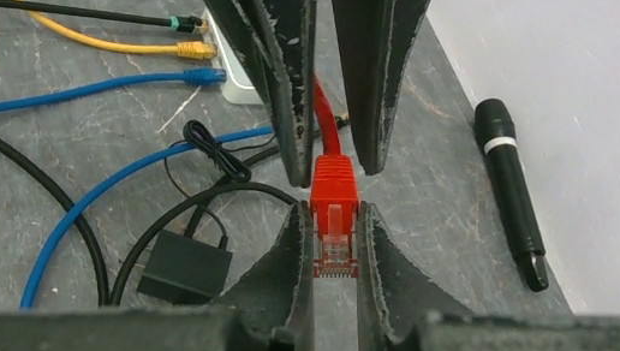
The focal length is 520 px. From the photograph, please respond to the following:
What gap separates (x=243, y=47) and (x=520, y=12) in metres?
0.55

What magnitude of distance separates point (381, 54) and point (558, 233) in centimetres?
50.8

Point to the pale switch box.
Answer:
(236, 76)

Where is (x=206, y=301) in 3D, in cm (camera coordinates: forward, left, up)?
(32.8, 6.3, -7.7)

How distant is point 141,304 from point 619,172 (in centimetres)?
47.2

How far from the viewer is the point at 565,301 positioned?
0.54 metres

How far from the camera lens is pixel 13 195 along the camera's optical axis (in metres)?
0.33

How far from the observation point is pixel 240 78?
455 millimetres

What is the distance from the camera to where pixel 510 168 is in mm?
568

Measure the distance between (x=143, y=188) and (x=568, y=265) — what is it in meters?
0.45

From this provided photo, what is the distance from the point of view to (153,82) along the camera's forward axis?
43.2 centimetres

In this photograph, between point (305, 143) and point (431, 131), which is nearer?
point (305, 143)

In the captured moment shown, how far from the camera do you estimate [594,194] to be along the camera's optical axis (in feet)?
1.77

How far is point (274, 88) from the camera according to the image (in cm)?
15.3

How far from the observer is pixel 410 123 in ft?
1.89

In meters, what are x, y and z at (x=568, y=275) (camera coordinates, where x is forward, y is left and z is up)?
(0.559, -0.287, -0.111)

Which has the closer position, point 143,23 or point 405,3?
point 405,3

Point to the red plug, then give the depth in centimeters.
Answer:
(335, 231), 12.1 centimeters

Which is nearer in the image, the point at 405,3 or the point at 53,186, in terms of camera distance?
the point at 405,3
